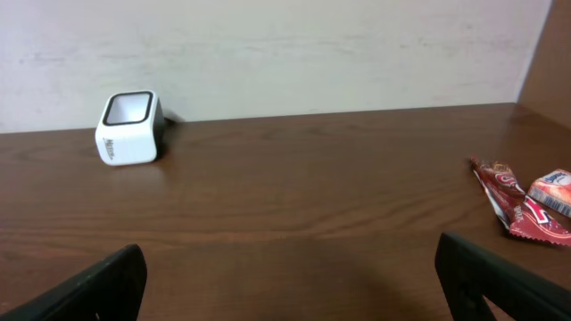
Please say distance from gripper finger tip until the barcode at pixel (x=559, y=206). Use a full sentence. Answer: The gap from the gripper tips to the barcode at pixel (x=559, y=206) is around 40.1 centimetres.
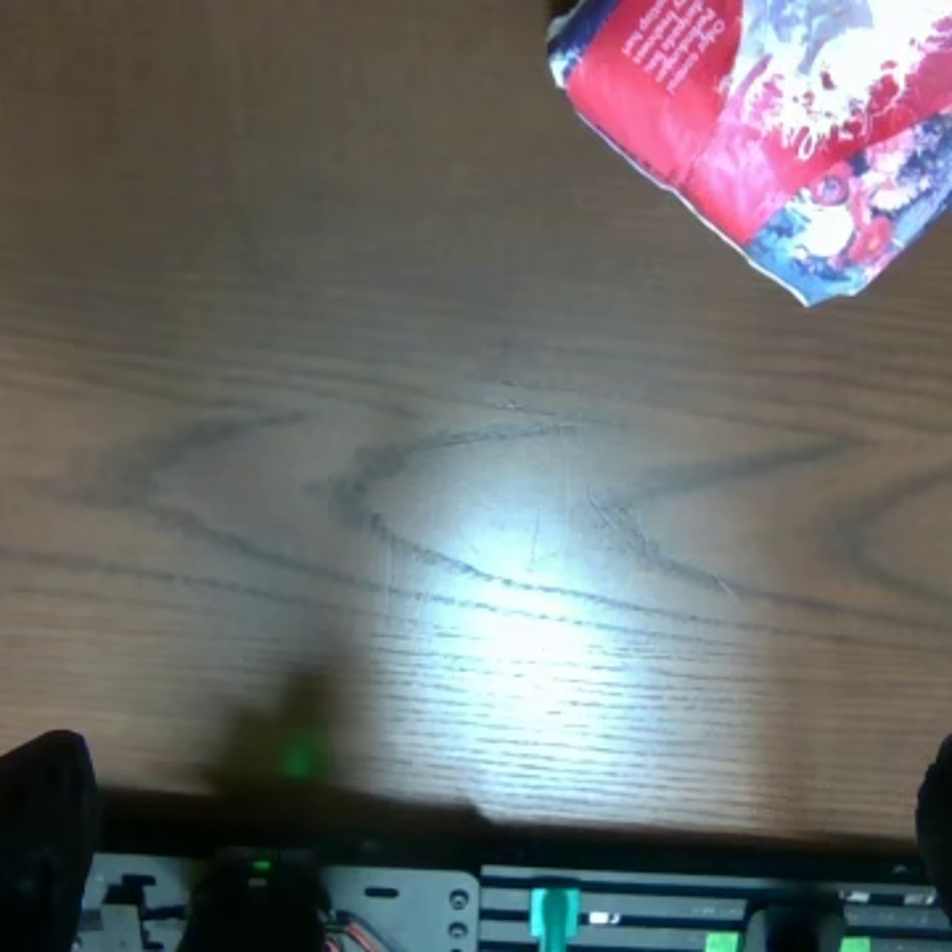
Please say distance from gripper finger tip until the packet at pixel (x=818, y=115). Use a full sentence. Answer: The gap from the gripper tips to the packet at pixel (x=818, y=115) is around 22.7 centimetres.
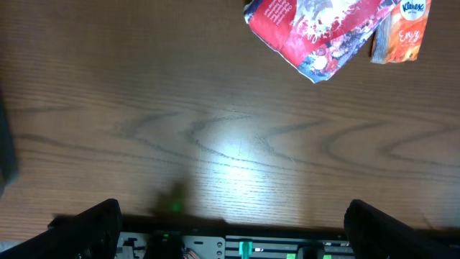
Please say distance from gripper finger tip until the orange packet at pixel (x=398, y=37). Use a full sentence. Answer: The gap from the gripper tips to the orange packet at pixel (x=398, y=37) is around 29.8 centimetres.
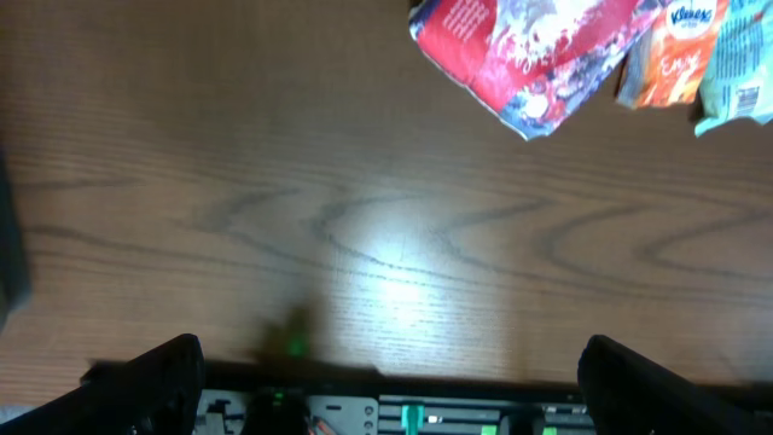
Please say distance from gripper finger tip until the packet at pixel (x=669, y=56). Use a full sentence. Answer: The gap from the gripper tips to the packet at pixel (x=669, y=56) is around 29.8 centimetres.
